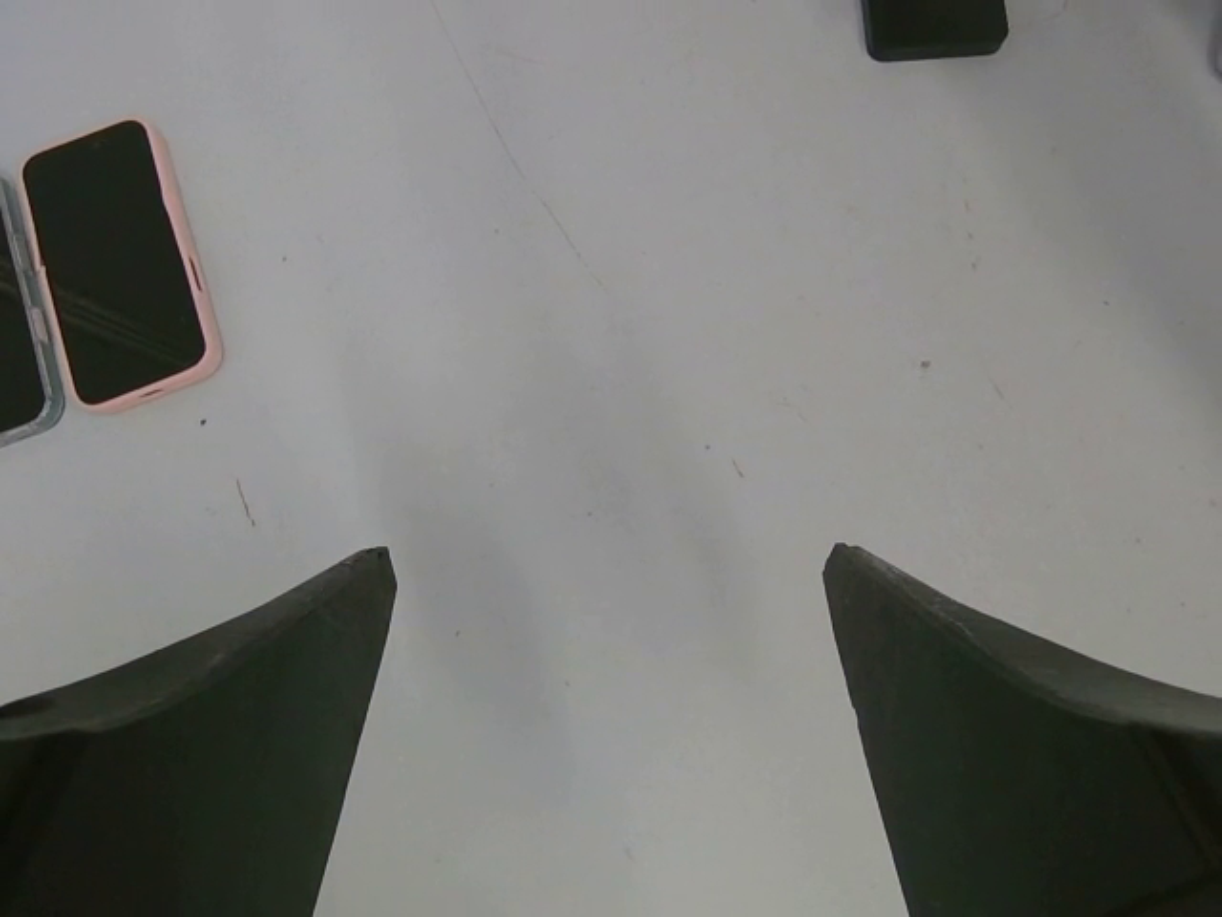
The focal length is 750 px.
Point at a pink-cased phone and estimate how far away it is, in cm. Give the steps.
Location: (167, 180)
Opposite edges: (40, 287), (195, 245)
Apparent size = sqrt((195 - 40)**2 + (287 - 245)**2) = 161 px
Actual size ~ 8.1 cm
Distance from the camera = focal length * actual size / apparent size = 750 * 8.1 / 161 = 37.7 cm
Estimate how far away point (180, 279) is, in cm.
37.6
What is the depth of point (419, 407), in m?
0.368
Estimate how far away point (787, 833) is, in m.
0.329
